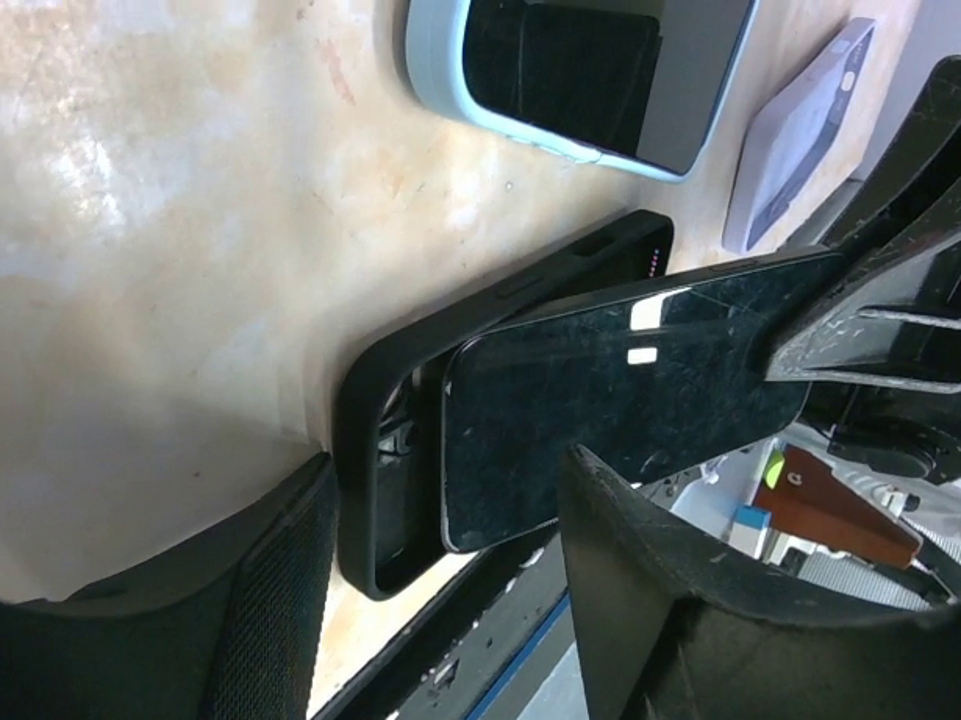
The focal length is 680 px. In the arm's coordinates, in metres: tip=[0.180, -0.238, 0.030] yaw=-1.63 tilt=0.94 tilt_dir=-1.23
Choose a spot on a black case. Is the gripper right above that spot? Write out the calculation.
Black case: pixel (385, 414)
Where the gripper would land: (392, 433)
Offset right in the image ≈ -0.001 m
Offset up in the image ≈ 0.006 m
Image right, in the arm's axes = (cos(yaw), sin(yaw)) = (cos(-1.63), sin(-1.63)) = (-0.059, -0.998)
Image up, in the arm's axes = (-sin(yaw), cos(yaw)) = (0.998, -0.059)
Move = offset right × image right + offset up × image up = -0.001 × (-0.059, -0.998) + 0.006 × (0.998, -0.059) = (0.006, 0.001) m
New position = tip + move = (0.180, -0.238) + (0.006, 0.001) = (0.186, -0.237) m
Length of the move = √(0.006² + 0.001²) = 0.006 m
Lined up (within 0.02 m)? 0.006 < 0.02, so yes
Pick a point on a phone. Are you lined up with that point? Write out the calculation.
Phone: pixel (619, 374)
Where the gripper would land: (392, 433)
Offset right in the image ≈ 0.069 m
Offset up in the image ≈ -0.006 m (measured in the arm's xy plane; from this camera angle, the point appears above the landing spot)
Image right, in the arm's axes = (cos(yaw), sin(yaw)) = (cos(-1.63), sin(-1.63)) = (-0.059, -0.998)
Image up, in the arm's axes = (-sin(yaw), cos(yaw)) = (0.998, -0.059)
Move = offset right × image right + offset up × image up = 0.069 × (-0.059, -0.998) + (-0.006) × (0.998, -0.059) = (-0.010, -0.069) m
New position = tip + move = (0.180, -0.238) + (-0.010, -0.069) = (0.170, -0.307) m
Length of the move = √((-0.010)² + (-0.069)²) = 0.070 m
Lined up (within 0.02 m)? 0.070 ≥ 0.02, so no
